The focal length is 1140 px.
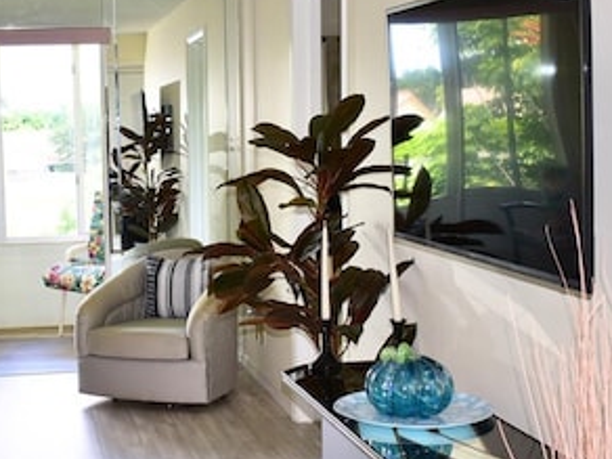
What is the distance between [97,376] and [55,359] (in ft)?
4.41

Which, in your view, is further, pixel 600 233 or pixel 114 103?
pixel 114 103

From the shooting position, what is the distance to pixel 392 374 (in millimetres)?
3035

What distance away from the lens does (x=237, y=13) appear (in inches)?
278

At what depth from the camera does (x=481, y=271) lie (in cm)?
353

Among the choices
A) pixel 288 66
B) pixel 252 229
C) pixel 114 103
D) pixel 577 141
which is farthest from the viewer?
pixel 114 103

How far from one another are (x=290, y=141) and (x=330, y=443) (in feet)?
3.91

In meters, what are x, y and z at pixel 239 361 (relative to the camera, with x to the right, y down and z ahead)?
(-0.42, 0.85, 7.27)

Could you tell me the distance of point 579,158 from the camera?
264cm

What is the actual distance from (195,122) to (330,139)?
11.0 feet

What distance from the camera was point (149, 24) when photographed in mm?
7370

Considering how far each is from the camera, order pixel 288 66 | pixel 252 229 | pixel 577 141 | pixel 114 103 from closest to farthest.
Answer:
pixel 577 141
pixel 252 229
pixel 288 66
pixel 114 103

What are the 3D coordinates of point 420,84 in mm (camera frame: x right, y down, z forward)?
(351, -448, 3622)

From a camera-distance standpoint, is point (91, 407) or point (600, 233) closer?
point (600, 233)

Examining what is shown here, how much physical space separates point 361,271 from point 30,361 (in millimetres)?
3835

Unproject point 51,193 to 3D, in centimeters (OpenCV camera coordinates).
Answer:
(-171, -24, 756)

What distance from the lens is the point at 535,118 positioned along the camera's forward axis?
283 cm

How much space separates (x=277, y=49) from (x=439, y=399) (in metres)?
3.51

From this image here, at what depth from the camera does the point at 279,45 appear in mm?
6146

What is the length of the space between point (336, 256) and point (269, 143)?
0.49 meters

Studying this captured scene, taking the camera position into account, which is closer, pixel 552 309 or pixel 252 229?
pixel 552 309

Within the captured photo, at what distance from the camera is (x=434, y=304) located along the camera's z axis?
13.0ft

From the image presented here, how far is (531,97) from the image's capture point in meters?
2.84
